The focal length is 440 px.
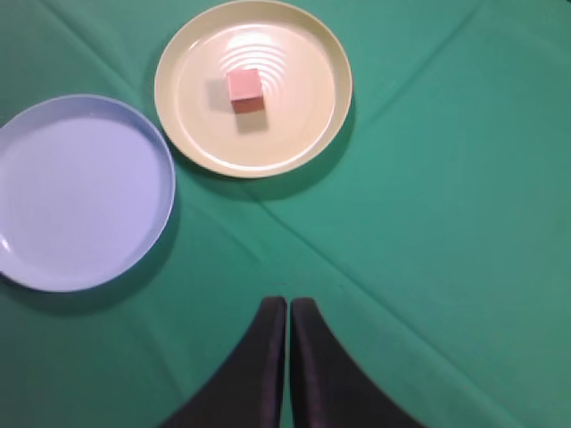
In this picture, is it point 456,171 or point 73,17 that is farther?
point 73,17

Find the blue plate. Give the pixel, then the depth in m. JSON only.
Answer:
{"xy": [81, 191], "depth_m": 0.410}

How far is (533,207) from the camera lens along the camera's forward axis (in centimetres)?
39.3

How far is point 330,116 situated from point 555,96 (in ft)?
0.70

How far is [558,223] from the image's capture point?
1.275ft

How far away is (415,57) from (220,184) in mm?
230

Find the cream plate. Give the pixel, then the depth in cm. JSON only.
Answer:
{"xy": [317, 117], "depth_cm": 42.0}

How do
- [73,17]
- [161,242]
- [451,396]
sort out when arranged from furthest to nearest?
1. [73,17]
2. [161,242]
3. [451,396]

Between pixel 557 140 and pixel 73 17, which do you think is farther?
pixel 73 17

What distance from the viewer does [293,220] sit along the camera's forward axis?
40.3 cm

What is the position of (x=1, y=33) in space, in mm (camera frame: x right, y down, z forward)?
(-304, -175, 468)

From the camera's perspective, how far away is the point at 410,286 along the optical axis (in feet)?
1.26

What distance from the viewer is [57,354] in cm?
38.3

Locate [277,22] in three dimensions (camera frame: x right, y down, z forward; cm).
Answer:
(-1.0, -17.7, 44.3)

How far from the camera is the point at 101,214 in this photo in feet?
1.33

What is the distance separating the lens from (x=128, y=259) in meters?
0.39

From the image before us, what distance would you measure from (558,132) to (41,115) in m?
0.49

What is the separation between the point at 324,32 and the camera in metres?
0.43

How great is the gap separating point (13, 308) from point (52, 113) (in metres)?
0.18
